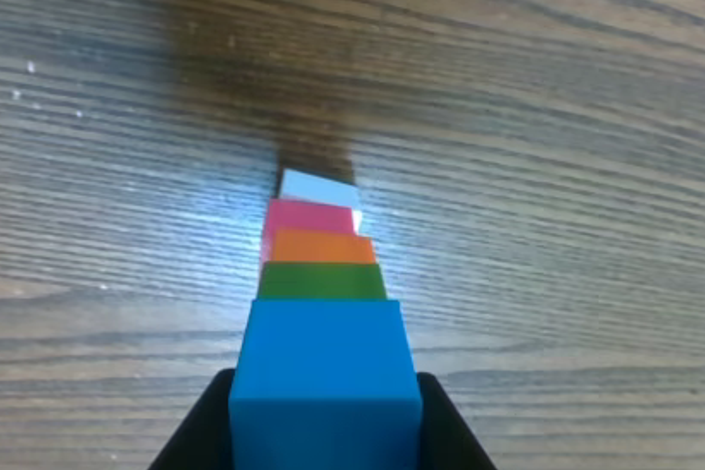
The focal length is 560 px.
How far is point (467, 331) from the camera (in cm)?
22.0
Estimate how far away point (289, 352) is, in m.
0.084
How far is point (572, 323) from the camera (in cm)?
22.0
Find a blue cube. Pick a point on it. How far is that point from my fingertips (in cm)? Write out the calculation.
Where the fingertips would meet: at (323, 404), depth ≈ 9.9 cm
Blue cube: at (326, 403), depth ≈ 7.6 cm
Ahead = object depth − fingertip depth = 7.6 − 9.9 = -2.3 cm
Right of the fingertips ≈ 0.0 cm
Down from the fingertips ≈ -0.7 cm
Straight-line distance = √(ahead² + right² + down²) = √((-2.3)² + 0.0² + (-0.7)²) = 2.4 cm
